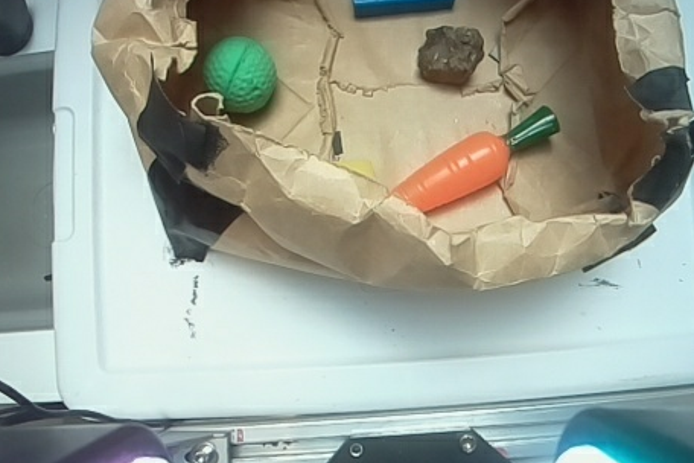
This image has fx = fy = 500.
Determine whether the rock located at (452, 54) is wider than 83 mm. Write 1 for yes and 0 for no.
0
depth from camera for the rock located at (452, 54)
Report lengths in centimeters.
Approximately 28.7 cm
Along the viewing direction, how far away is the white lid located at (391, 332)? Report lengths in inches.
Approximately 11.6 in
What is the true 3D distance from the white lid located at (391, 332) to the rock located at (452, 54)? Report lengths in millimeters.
Approximately 166 mm
